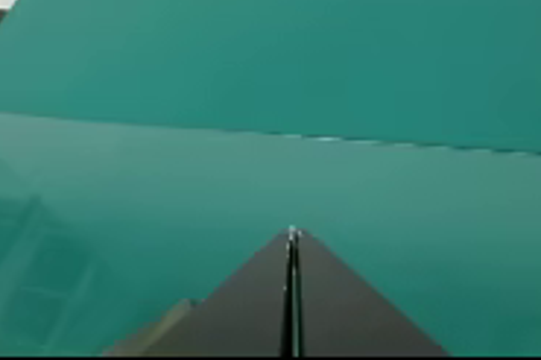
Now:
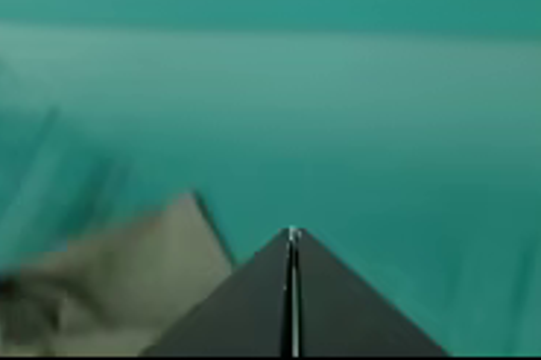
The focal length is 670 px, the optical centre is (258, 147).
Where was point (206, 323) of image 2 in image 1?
on the gripper
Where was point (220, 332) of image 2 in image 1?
on the gripper
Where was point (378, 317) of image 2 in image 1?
on the gripper
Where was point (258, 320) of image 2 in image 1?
on the gripper
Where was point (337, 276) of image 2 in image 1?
on the gripper
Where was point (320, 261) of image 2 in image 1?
on the gripper
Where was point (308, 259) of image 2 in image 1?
on the gripper
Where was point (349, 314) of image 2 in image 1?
on the gripper
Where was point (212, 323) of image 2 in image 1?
on the gripper
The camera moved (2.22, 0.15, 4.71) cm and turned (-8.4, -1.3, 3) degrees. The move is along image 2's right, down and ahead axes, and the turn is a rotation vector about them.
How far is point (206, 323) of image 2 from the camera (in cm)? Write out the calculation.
Match in image 1: it moves with the camera, so can't triangulate
Depth ≈ 11.5 cm
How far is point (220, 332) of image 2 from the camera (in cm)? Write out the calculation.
Match in image 1: it moves with the camera, so can't triangulate
Depth ≈ 11.2 cm
